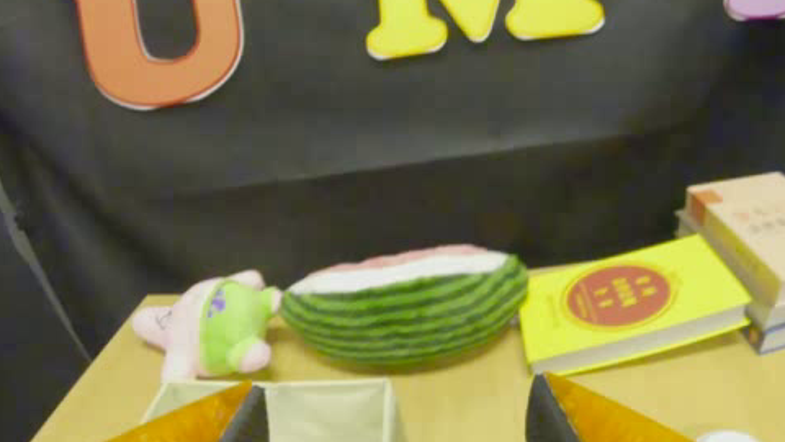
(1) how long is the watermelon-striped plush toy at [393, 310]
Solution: Approx. 0.276 m.
